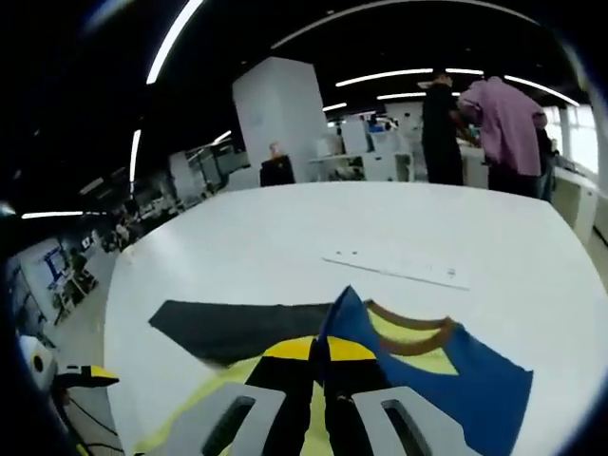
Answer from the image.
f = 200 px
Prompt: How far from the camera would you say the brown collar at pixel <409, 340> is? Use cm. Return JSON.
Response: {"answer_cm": 21.1}

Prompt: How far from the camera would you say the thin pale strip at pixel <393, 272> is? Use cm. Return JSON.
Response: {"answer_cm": 33.9}

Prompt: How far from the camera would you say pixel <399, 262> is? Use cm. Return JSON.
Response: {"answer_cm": 35.8}

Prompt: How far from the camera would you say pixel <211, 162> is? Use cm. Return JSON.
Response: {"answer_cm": 449.4}

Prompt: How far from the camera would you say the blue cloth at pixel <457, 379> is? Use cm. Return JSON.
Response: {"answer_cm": 14.2}

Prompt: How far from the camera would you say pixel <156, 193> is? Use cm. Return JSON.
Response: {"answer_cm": 365.9}

